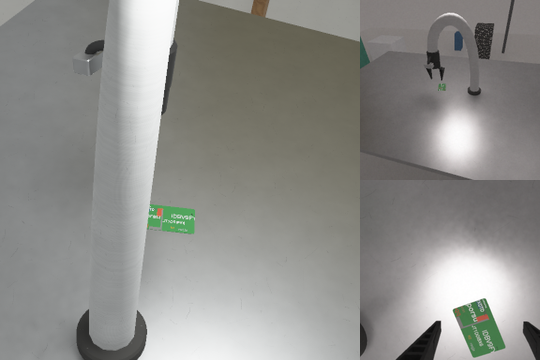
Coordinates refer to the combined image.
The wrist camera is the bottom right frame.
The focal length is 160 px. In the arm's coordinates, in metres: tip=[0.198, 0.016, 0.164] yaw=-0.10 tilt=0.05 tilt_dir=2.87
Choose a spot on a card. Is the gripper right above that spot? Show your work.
Card: pixel (479, 328)
Where the gripper would land: (480, 286)
Error right in the picture ~ -0.001 m
Error up in the picture ~ -0.065 m
Picture right, in the arm's axes = (cos(yaw), sin(yaw)) = (cos(-0.10), sin(-0.10)) = (0.995, -0.100)
Picture up, in the arm's axes = (-sin(yaw), cos(yaw)) = (0.100, 0.995)
Move = error right * picture right + error up * picture up = -0.001 * (0.995, -0.100) + (-0.065) * (0.100, 0.995) = (-0.007, -0.065) m
Goal = tip + move = (0.198, 0.016) + (-0.007, -0.065) = (0.191, -0.049) m
Distance to move = sqrt((-0.007)**2 + (-0.065)**2) = 0.065 m
Lined up (within 0.02 m)? 0.065 >= 0.02, so no
